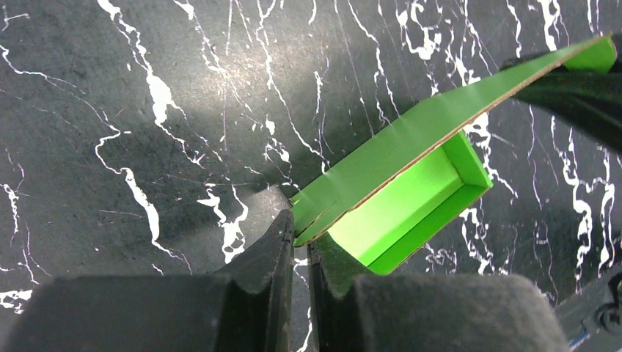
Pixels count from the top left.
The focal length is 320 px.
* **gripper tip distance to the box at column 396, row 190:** 12cm
